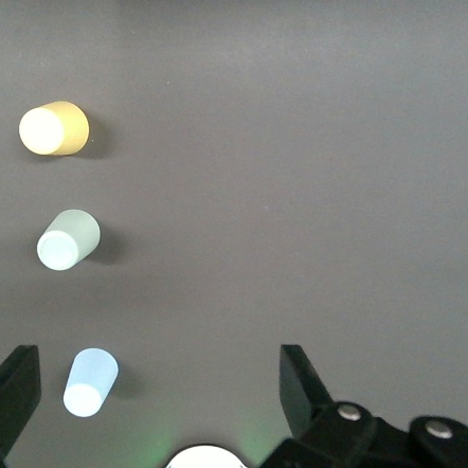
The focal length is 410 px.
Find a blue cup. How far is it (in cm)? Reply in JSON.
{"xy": [92, 381], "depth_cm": 61.0}
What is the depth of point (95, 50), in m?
0.558
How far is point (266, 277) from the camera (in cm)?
63.4
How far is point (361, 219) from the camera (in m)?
0.604
